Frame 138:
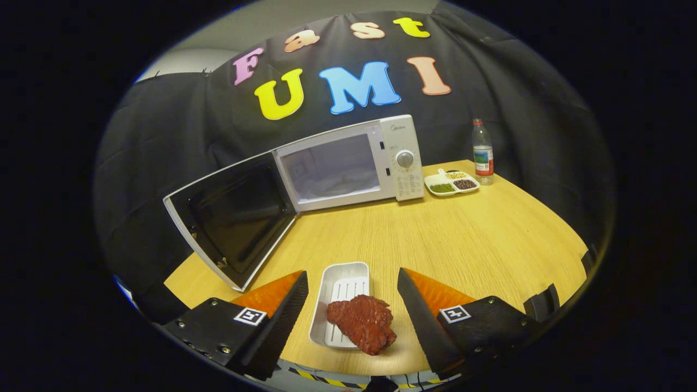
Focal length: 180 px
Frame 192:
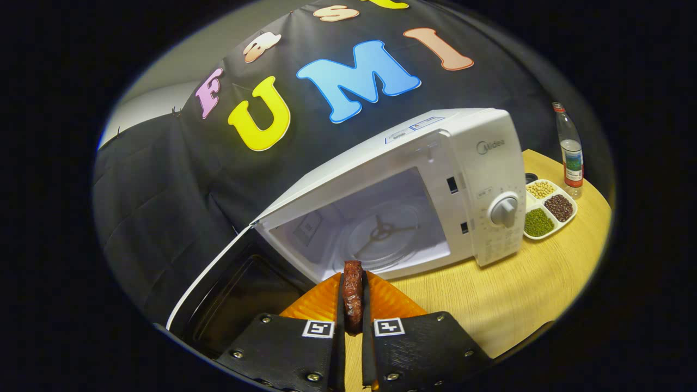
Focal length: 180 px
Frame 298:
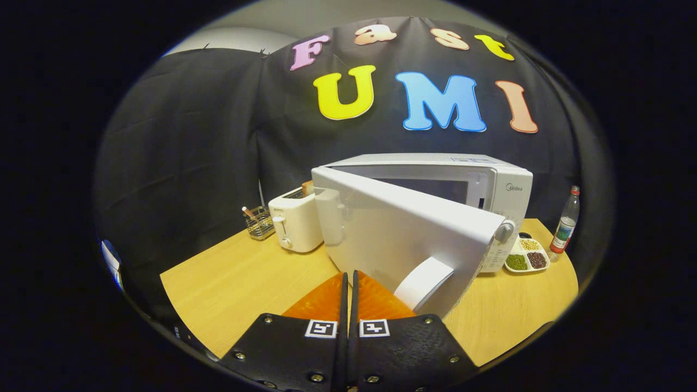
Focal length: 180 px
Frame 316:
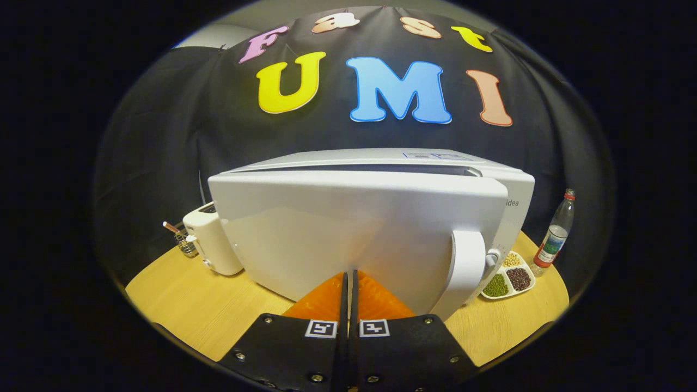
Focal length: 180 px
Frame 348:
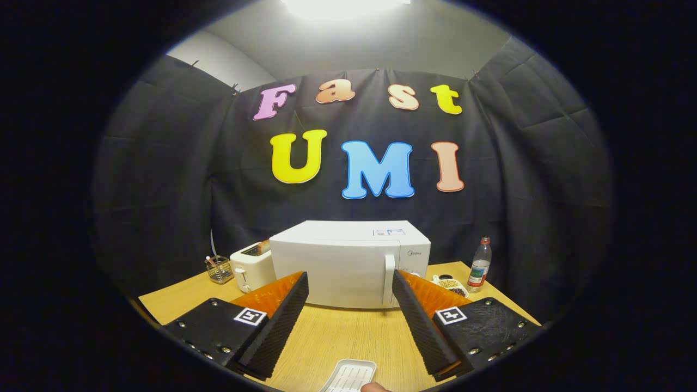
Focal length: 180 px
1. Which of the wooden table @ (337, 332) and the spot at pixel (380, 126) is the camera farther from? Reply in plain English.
Between the wooden table @ (337, 332) and the spot at pixel (380, 126), the more distant from the lens is the spot at pixel (380, 126).
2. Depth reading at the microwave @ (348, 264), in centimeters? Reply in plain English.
The z-distance from the camera to the microwave @ (348, 264) is 37.2 centimetres.
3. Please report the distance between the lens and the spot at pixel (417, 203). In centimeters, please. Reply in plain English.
The range from the camera to the spot at pixel (417, 203) is 76.6 centimetres.
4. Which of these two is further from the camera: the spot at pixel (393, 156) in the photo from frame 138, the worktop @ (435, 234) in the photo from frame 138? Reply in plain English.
Comparing the worktop @ (435, 234) in the photo from frame 138 and the spot at pixel (393, 156) in the photo from frame 138, the more distant object is the spot at pixel (393, 156) in the photo from frame 138.
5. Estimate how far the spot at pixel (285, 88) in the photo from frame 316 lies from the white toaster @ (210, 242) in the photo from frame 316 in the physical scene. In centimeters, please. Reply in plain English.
Measured point to point, the white toaster @ (210, 242) in the photo from frame 316 and the spot at pixel (285, 88) in the photo from frame 316 are 61.5 centimetres apart.
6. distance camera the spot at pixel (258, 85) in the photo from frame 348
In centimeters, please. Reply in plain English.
The spot at pixel (258, 85) in the photo from frame 348 sits 88.1 centimetres from the camera.
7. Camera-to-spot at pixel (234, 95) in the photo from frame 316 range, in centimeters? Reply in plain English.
Measured from the camera, the spot at pixel (234, 95) in the photo from frame 316 is 50.2 centimetres away.
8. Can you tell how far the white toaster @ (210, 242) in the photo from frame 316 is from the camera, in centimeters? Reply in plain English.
The white toaster @ (210, 242) in the photo from frame 316 lies at roughly 24.5 centimetres from the camera.
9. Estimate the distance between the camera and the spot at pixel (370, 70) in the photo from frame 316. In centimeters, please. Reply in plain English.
The z-distance from the camera to the spot at pixel (370, 70) in the photo from frame 316 is 42.2 centimetres.
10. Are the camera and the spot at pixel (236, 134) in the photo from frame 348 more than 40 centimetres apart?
yes
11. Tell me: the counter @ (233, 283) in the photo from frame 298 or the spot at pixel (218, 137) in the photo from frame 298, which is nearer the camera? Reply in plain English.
Looking at the counter @ (233, 283) in the photo from frame 298 and the spot at pixel (218, 137) in the photo from frame 298, what sits nearer the lens is the counter @ (233, 283) in the photo from frame 298.
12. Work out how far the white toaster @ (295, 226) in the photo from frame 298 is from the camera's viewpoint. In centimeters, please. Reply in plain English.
From the look of it, the white toaster @ (295, 226) in the photo from frame 298 is 40.7 centimetres from the camera.
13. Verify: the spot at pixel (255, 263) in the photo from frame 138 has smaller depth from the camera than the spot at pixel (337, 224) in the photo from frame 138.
yes
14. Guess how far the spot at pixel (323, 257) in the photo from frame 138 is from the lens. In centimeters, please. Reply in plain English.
From where the picture was taken, the spot at pixel (323, 257) in the photo from frame 138 is about 33.5 centimetres away.
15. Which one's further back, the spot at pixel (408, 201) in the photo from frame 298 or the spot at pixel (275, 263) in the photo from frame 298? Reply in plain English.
Of the two, the spot at pixel (408, 201) in the photo from frame 298 and the spot at pixel (275, 263) in the photo from frame 298, the farther is the spot at pixel (275, 263) in the photo from frame 298.
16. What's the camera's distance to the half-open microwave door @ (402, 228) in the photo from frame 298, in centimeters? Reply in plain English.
From where the picture was taken, the half-open microwave door @ (402, 228) in the photo from frame 298 is about 13.8 centimetres away.
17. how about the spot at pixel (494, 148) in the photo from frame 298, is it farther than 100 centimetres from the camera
no
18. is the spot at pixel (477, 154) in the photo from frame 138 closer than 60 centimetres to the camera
yes
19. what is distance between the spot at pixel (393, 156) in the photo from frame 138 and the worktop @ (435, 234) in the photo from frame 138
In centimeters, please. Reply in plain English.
Going straight from the spot at pixel (393, 156) in the photo from frame 138 to the worktop @ (435, 234) in the photo from frame 138 covers 21.7 centimetres.
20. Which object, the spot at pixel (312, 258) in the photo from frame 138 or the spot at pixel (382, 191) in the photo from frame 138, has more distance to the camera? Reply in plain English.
Between the spot at pixel (312, 258) in the photo from frame 138 and the spot at pixel (382, 191) in the photo from frame 138, the one lying at greater depth is the spot at pixel (382, 191) in the photo from frame 138.
